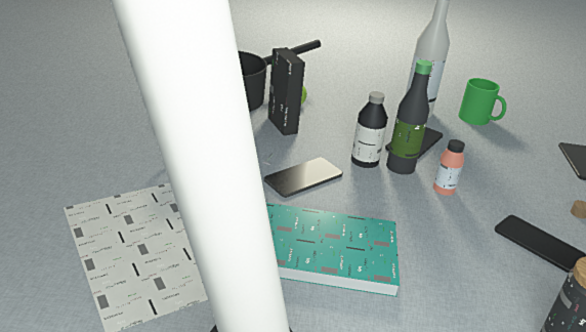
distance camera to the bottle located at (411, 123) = 1.014 m
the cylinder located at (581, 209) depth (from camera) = 0.993 m
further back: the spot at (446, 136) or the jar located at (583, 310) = The spot at (446, 136)
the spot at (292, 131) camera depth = 1.173 m
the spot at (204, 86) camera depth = 0.313 m
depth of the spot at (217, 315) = 0.465 m
